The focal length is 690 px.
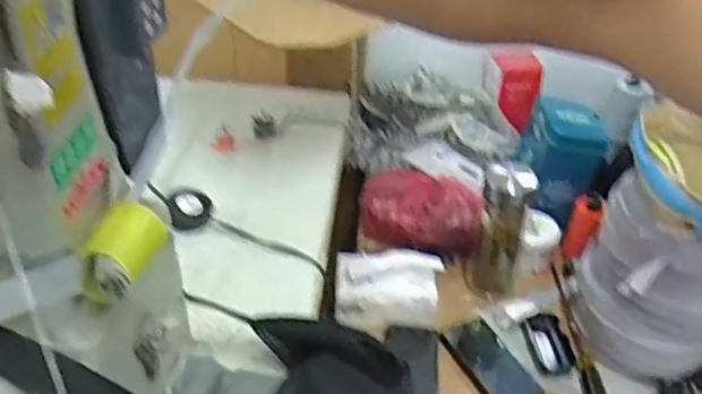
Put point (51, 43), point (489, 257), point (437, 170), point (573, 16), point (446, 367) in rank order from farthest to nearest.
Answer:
point (437, 170) → point (489, 257) → point (446, 367) → point (51, 43) → point (573, 16)

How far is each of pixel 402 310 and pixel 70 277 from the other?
627mm

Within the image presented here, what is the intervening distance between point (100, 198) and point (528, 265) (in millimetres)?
801

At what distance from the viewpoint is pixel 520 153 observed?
4.000ft

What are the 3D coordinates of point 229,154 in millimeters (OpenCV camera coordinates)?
(-159, -55, 902)

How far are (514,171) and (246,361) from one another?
53.9cm

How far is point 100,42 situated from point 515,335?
75.5 centimetres

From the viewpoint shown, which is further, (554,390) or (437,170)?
(437,170)

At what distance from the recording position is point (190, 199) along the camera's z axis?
77.2 cm

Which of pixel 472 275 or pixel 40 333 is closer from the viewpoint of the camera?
pixel 40 333

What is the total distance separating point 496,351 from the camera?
3.668 ft

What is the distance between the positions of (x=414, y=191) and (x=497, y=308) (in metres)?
0.244

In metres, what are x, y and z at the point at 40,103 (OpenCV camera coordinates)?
(-0.155, -0.047, 0.345)

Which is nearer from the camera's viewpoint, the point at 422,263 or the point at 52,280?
the point at 52,280

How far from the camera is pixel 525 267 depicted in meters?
1.093

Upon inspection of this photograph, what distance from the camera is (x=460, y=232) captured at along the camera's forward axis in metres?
1.108

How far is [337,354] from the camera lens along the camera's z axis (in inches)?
23.39

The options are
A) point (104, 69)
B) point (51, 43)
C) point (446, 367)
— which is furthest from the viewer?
point (446, 367)

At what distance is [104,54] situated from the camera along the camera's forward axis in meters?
0.440

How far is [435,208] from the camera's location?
110.8 centimetres

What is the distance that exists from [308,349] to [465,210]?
1.890 feet

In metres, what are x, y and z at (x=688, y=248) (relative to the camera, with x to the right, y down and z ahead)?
(0.394, 0.060, 0.806)

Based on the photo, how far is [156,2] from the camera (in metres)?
0.475
